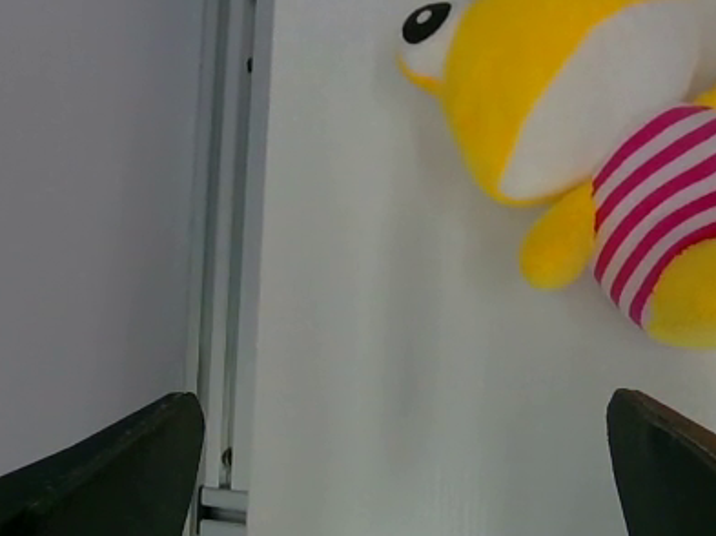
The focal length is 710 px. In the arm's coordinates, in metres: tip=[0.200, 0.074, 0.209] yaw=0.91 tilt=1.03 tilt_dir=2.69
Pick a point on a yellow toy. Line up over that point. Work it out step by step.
Yellow toy: pixel (560, 75)
Going straight down, the gripper lands at: (548, 407)
Gap right in the image ≈ 0.023 m
Gap up in the image ≈ 0.118 m
Image right, in the arm's axes = (cos(yaw), sin(yaw)) = (cos(0.91), sin(0.91)) = (0.614, 0.790)
Image up, in the arm's axes = (-sin(yaw), cos(yaw)) = (-0.790, 0.614)
Move = gap right · image right + gap up · image up = 0.023 · (0.614, 0.790) + 0.118 · (-0.790, 0.614) = (-0.079, 0.091) m
Goal = tip + move = (0.200, 0.074) + (-0.079, 0.091) = (0.121, 0.165) m
Distance to move = √((-0.079)² + 0.091²) = 0.121 m
Lined up to begin with (within 0.02 m)? 0.121 ≥ 0.02, so no
